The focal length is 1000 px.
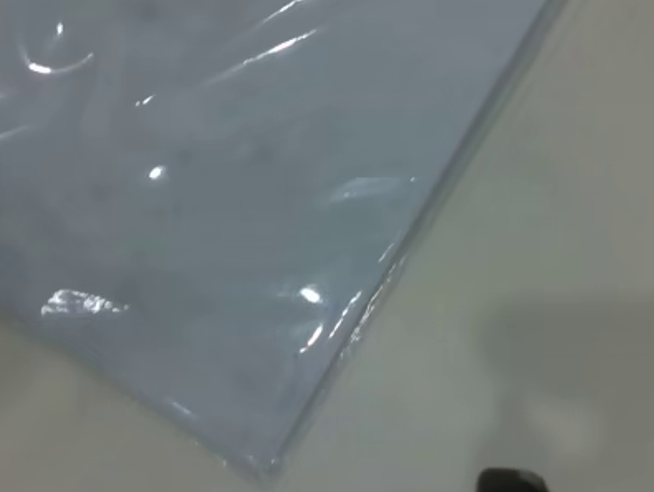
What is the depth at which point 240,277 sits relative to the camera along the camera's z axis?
33.9 centimetres

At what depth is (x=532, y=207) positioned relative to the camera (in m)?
0.331

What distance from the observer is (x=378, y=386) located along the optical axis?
0.331 metres

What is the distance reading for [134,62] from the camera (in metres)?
0.351

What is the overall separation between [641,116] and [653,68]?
0.053 ft

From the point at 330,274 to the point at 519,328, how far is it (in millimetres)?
64

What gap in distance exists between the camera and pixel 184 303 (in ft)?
1.119

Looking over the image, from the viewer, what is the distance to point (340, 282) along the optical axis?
33.6 cm

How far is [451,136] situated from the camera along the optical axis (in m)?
0.336

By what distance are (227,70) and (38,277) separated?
0.097 meters

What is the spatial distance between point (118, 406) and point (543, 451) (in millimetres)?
142

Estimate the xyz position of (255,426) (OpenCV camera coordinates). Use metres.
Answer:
(-0.024, 0.060, 0.334)

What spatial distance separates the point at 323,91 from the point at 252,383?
101mm

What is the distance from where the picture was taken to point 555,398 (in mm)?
325

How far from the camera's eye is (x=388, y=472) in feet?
1.077

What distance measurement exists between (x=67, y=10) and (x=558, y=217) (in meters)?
0.184

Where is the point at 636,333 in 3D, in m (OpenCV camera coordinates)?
(0.099, 0.028, 0.324)

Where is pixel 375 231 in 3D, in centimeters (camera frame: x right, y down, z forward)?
(1.6, -0.5, 33.6)
